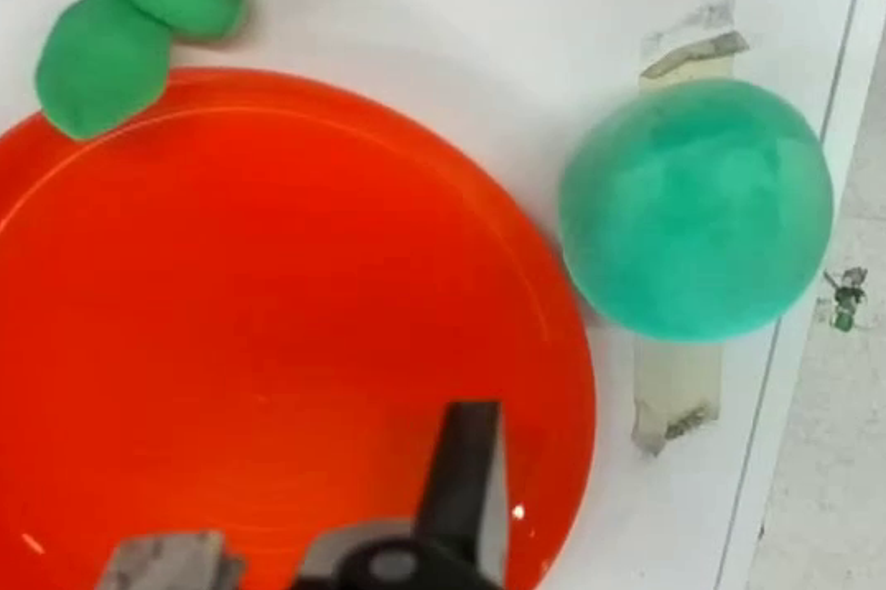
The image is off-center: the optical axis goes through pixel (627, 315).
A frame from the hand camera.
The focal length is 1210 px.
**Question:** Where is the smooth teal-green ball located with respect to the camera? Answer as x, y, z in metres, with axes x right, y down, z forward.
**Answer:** (0.018, -0.028, 0.274)

